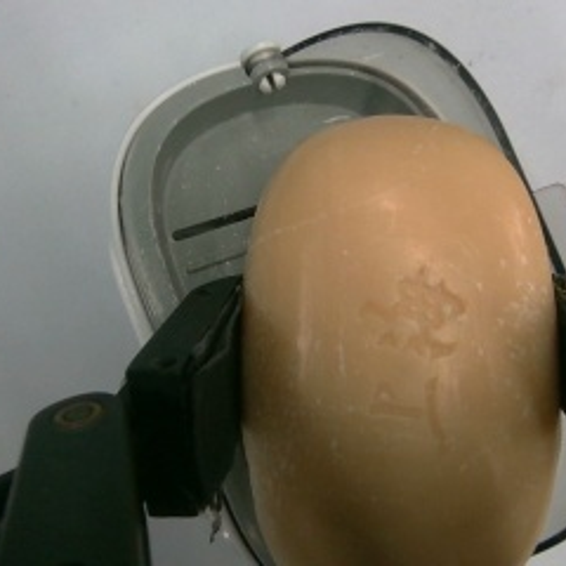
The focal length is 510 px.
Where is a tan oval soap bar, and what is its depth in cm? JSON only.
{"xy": [399, 423], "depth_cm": 7.4}
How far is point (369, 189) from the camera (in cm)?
8.2
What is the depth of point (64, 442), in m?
0.061
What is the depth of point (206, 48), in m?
0.159
